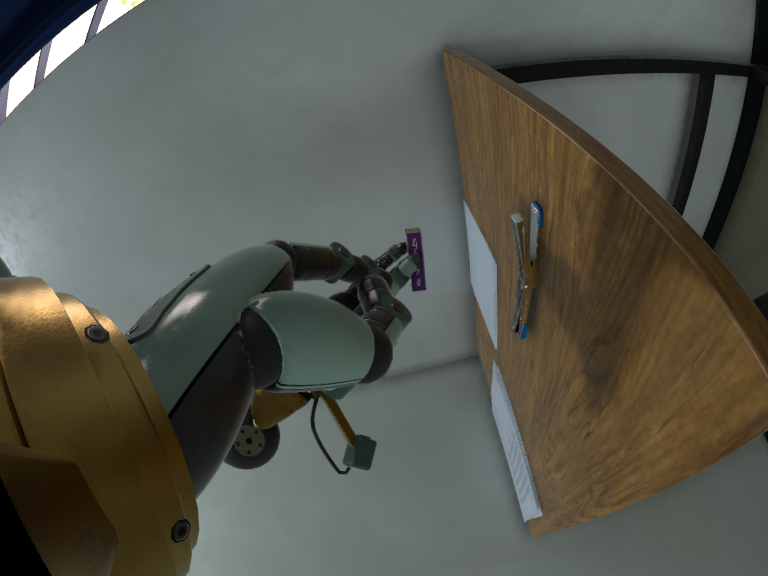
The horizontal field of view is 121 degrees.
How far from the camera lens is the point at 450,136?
50.8cm

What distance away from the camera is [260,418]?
239mm

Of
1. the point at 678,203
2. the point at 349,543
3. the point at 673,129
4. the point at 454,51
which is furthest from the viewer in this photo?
the point at 349,543

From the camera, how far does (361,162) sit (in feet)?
1.720

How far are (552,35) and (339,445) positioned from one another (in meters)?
0.974

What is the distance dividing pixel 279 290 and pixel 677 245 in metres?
0.158

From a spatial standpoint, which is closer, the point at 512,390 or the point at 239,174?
the point at 239,174

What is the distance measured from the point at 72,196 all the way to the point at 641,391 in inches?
31.03

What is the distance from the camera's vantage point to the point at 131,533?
0.091 ft

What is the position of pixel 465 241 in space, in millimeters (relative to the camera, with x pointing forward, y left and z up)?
(663, -152, 86)

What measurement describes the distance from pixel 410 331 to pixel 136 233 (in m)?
0.619

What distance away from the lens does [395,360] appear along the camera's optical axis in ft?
3.033

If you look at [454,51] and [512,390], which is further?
[512,390]

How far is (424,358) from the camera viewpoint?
936mm

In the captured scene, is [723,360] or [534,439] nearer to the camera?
[723,360]

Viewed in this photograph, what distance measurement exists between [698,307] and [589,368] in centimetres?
14.6

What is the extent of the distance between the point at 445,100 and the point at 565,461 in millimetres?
489

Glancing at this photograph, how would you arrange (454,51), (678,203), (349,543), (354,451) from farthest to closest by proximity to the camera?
(349,543) > (678,203) > (454,51) > (354,451)

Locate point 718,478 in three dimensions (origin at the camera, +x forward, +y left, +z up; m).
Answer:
(0.526, -0.808, -0.460)

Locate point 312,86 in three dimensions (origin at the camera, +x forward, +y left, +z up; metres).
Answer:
(0.429, 0.095, 0.269)

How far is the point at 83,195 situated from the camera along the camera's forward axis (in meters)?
0.467

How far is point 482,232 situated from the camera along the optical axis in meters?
0.525

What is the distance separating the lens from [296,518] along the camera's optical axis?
76.1cm
